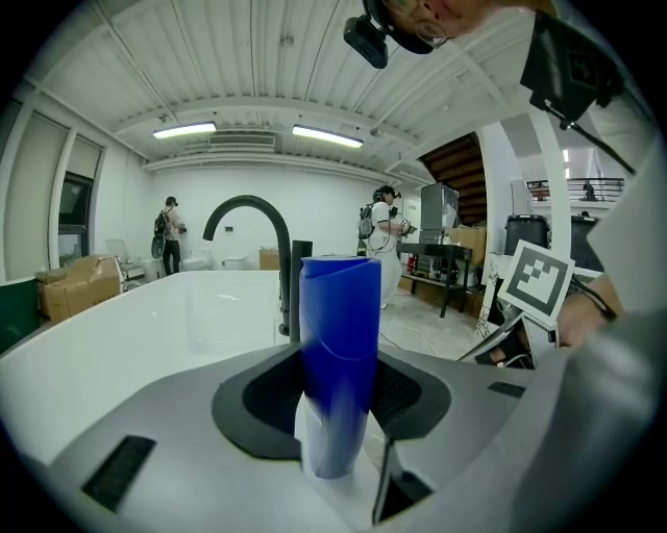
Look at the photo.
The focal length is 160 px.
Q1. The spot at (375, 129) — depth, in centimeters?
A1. It's 186.9cm away.

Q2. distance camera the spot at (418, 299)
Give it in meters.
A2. Around 2.288m.

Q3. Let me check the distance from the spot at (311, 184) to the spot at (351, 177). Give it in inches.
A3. They're about 42.7in apart.

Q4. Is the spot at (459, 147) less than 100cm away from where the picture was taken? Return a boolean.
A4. false

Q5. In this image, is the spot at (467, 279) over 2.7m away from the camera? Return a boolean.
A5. false

